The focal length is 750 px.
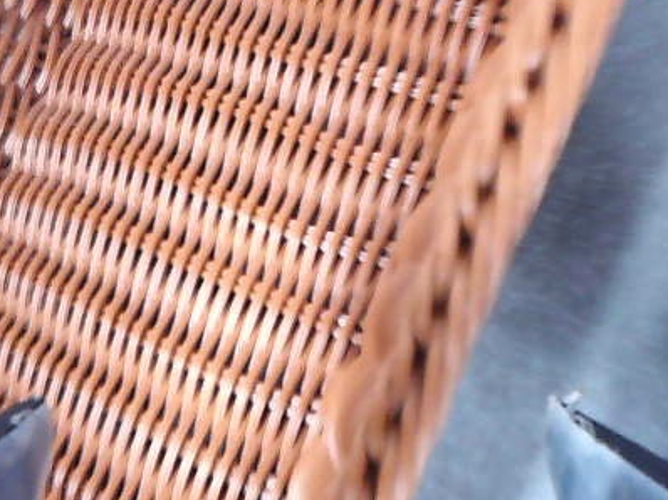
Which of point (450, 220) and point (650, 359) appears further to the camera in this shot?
point (650, 359)

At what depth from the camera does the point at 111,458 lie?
0.682 ft

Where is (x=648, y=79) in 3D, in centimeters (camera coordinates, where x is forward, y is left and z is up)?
(18.5, -7.5, 4.1)

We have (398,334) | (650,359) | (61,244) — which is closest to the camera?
(398,334)

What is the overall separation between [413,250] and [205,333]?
0.09 meters

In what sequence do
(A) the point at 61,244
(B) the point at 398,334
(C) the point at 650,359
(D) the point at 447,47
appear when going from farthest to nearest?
(A) the point at 61,244 → (D) the point at 447,47 → (C) the point at 650,359 → (B) the point at 398,334

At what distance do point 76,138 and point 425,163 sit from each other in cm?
10.9

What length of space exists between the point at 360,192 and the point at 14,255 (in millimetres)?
111

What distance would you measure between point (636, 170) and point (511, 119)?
0.06m

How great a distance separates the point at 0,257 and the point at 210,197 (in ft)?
0.24

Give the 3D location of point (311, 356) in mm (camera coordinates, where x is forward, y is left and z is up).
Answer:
(194, 6, -28)

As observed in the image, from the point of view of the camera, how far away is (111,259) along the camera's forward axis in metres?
0.22

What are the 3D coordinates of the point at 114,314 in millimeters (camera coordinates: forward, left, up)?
(215, 63, -19)

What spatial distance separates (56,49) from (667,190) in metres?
0.18

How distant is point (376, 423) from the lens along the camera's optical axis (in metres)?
0.13

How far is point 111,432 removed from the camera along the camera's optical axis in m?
0.21

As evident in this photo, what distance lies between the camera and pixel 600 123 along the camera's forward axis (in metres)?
0.19

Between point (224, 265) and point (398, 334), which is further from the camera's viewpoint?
point (224, 265)

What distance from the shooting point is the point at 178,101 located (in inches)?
8.64

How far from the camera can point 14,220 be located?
0.23 m

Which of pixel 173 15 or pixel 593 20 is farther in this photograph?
pixel 173 15

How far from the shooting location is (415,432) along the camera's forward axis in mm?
131

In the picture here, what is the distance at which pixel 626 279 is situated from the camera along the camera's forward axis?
179mm
